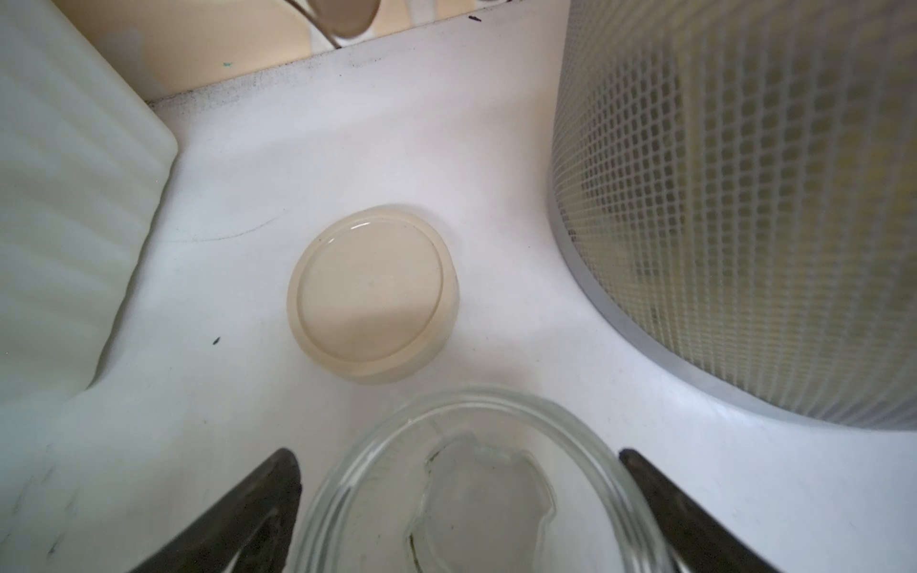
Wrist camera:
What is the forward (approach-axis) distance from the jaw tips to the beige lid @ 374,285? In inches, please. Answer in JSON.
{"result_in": 3.4}
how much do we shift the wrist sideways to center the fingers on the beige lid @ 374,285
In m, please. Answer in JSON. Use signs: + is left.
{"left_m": 0.043}
